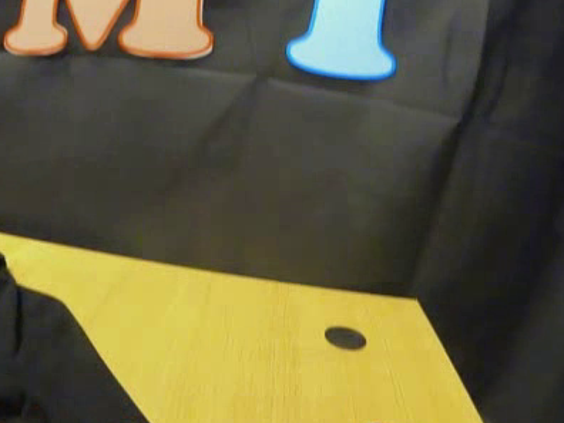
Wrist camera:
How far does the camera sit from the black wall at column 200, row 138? 70.7 centimeters.
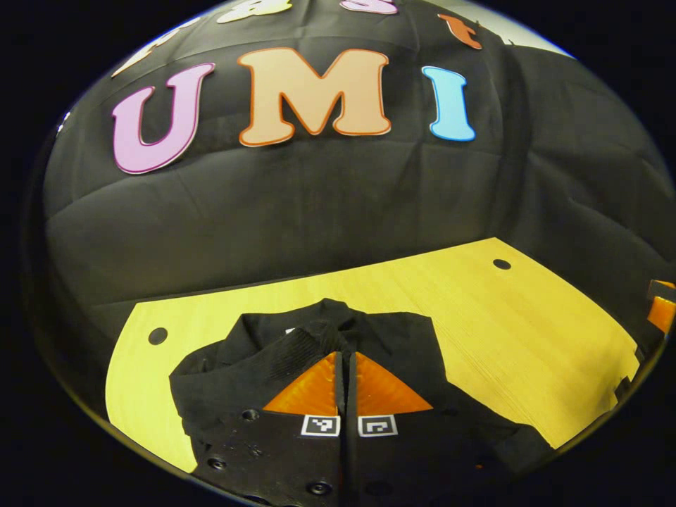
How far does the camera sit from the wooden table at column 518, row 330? 22.0 centimeters.
